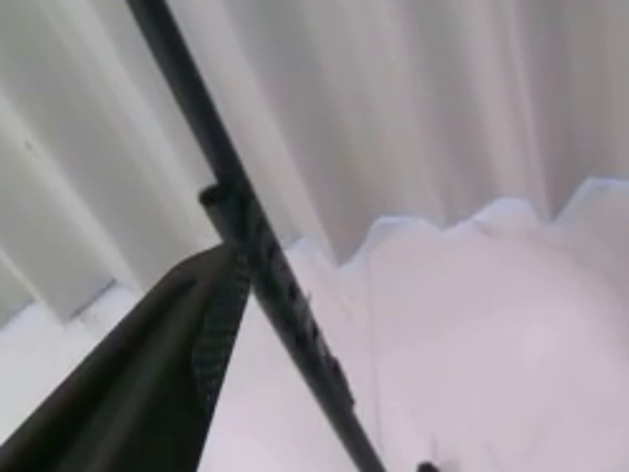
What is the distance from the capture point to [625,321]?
1290 millimetres

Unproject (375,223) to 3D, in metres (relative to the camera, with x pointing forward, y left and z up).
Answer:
(1.632, -0.122, 0.023)

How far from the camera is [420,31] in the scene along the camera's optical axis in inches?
53.08

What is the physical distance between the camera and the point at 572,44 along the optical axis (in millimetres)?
1375

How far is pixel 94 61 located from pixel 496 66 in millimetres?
631

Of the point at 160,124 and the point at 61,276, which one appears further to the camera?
the point at 61,276

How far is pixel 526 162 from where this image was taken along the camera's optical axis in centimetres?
148.4

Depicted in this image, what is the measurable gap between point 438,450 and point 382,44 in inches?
25.91

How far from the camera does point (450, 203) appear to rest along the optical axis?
1.56 meters

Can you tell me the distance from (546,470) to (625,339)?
0.27 metres

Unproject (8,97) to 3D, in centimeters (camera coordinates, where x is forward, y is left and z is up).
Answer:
(139.7, 45.2, 20.8)

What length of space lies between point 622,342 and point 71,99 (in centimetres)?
95.6

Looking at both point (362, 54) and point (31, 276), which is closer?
point (362, 54)

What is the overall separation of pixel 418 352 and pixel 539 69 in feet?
1.71

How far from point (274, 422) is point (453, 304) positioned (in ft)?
1.19

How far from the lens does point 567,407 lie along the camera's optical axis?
1215 millimetres

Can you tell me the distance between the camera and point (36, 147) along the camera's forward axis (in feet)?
4.80

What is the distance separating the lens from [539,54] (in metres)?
1.36

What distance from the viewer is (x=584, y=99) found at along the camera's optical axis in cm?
144.3

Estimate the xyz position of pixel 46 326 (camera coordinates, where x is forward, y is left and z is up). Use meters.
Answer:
(1.699, 0.494, -0.177)

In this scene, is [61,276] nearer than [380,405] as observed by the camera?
No
